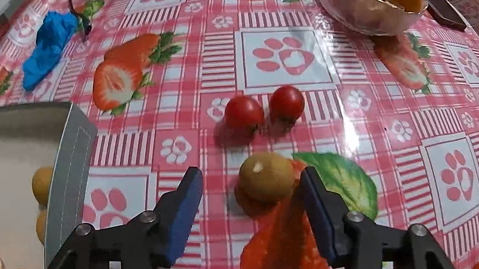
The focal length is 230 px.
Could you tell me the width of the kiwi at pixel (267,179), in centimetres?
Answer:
around 2.7 cm
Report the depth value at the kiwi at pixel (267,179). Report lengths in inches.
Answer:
around 4.1 in
